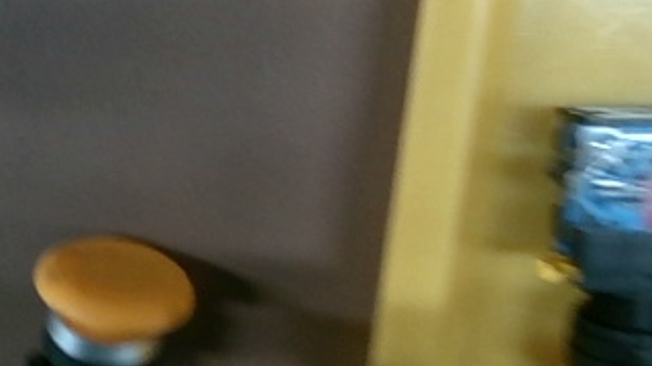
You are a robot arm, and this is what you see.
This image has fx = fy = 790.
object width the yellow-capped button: 0.037 meters
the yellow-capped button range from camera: 0.191 meters
